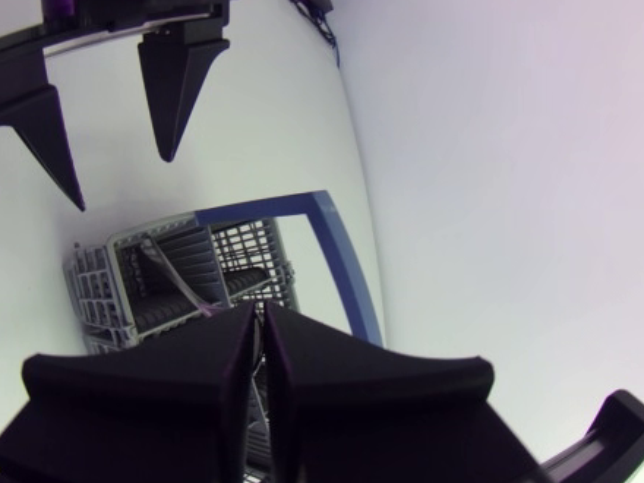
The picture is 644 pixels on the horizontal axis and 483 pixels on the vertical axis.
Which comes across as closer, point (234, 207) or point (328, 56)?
point (234, 207)

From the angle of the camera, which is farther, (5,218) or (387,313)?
(387,313)

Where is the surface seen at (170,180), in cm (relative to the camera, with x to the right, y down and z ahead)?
(-15.9, -6.4, 32.2)

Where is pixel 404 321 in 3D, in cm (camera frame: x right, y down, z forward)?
(19.6, 18.5, 74.8)

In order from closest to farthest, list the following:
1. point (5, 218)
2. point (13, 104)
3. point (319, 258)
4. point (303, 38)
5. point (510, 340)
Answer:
point (13, 104) → point (5, 218) → point (319, 258) → point (510, 340) → point (303, 38)

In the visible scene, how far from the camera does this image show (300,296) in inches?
19.31

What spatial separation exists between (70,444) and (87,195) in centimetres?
28.1

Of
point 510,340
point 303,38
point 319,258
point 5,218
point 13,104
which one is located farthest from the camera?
point 303,38

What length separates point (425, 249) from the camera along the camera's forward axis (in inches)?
28.72

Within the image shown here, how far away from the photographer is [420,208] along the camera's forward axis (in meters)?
0.735

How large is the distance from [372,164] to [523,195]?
0.371 m

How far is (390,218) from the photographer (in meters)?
0.773

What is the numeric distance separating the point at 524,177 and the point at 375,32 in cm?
54.1

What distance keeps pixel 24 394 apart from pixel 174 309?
155mm

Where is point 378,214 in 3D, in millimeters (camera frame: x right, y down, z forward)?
(136, -63, 789)

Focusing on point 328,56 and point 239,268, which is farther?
point 328,56

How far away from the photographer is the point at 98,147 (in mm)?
251

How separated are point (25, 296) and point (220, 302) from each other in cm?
15.9

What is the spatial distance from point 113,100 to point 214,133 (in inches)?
5.62

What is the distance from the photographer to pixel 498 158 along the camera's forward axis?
638 millimetres

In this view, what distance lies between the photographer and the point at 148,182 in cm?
29.8

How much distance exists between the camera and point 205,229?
210mm

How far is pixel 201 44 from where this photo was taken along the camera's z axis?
0.467 ft
